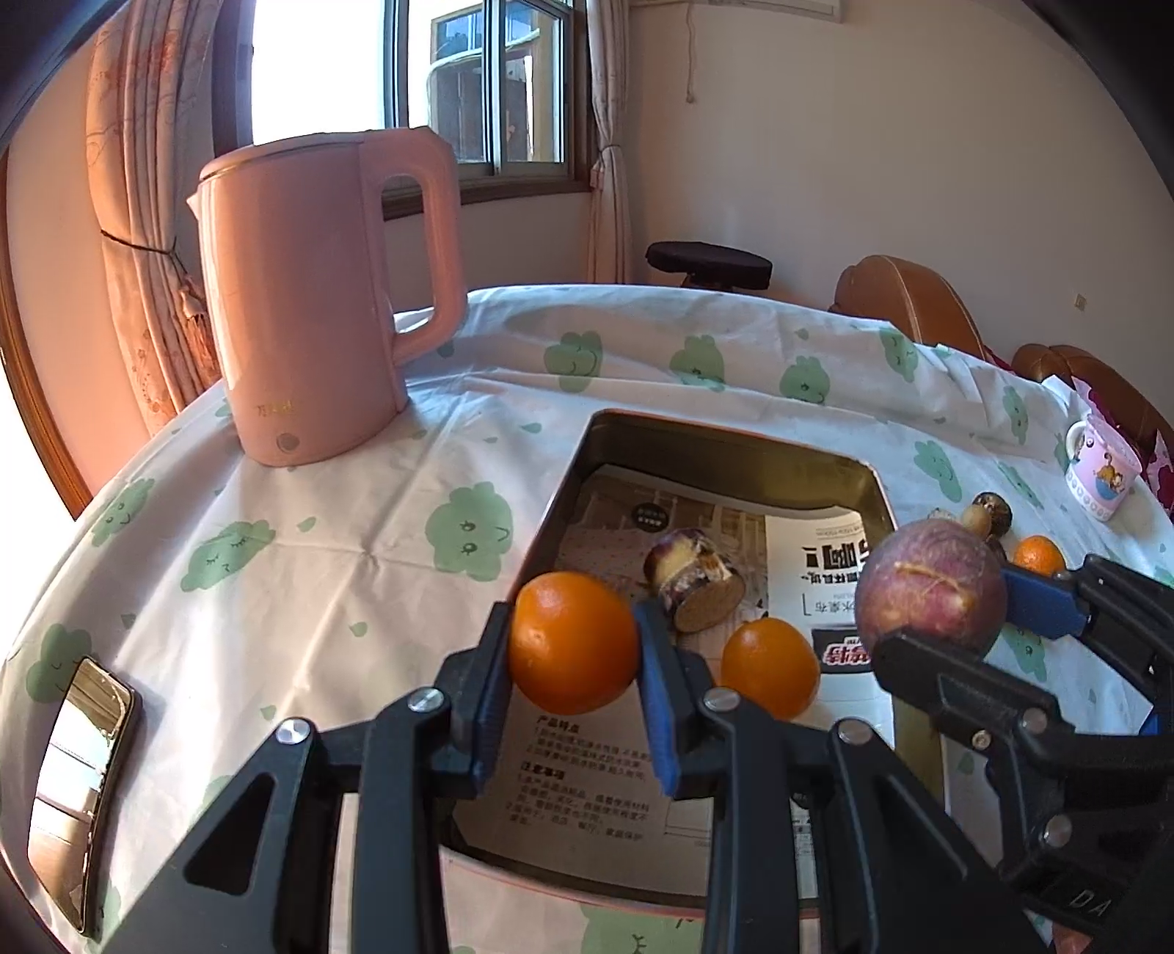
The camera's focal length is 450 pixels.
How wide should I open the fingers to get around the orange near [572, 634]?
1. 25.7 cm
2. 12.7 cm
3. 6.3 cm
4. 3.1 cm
4.
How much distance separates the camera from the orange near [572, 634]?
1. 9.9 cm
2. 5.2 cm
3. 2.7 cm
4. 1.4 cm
1.
